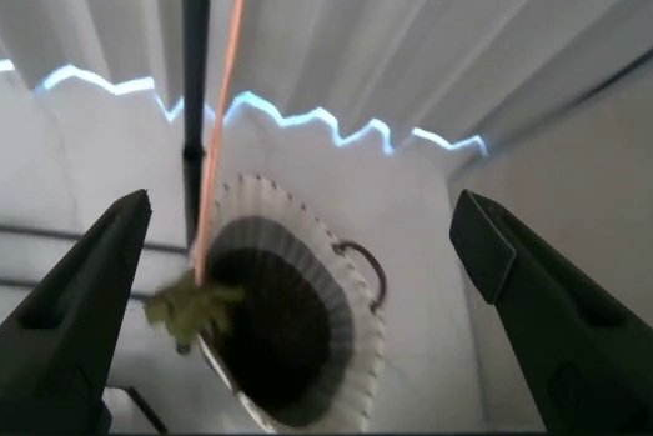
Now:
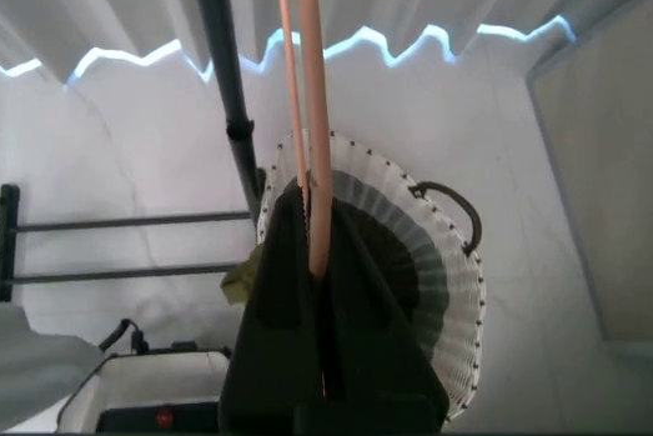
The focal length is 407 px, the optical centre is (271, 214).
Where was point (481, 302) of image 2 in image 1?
[378, 356]
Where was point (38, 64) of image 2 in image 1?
[10, 67]
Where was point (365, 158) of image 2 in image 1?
[299, 212]
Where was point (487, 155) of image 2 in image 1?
[407, 238]
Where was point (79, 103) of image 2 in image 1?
[40, 112]
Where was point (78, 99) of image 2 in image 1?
[39, 109]
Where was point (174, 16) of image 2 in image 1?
[152, 55]
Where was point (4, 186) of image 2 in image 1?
out of view
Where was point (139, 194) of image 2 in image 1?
[78, 211]
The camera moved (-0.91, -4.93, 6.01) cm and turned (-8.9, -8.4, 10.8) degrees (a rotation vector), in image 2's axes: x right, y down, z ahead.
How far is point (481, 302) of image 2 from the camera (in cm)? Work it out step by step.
In image 1: (378, 356)
Lens distortion: small
With the camera's turn undone = (378, 356) rotated by (8.9, 8.4, -10.8) degrees = (459, 266)
Disparity in y = 266 - 302 = -36 px
Pixels from centre = 266 - 214 = 52 px
Depth = (focal length * move down - pixels from centre * move ahead) / disparity = (407 * (-4.93) - 52 * 6.01) / (-36) = (-2006.51 - 312.52) / (-36) = -2319.03 / (-36) = 64.4 cm
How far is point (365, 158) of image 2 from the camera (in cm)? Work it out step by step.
In image 1: (299, 212)
Lens distortion: small
With the camera's turn undone = (299, 212) rotated by (8.9, 8.4, -10.8) degrees = (354, 137)
Disparity in y = 137 - 158 = -21 px
Pixels from centre = 137 - 214 = -77 px
Depth = (focal length * move down - pixels from centre * move ahead) / disparity = (407 * (-4.93) - (-77) * 6.01) / (-21) = (-2006.51 - (-462.77)) / (-21) = -1543.74 / (-21) = 73.5 cm
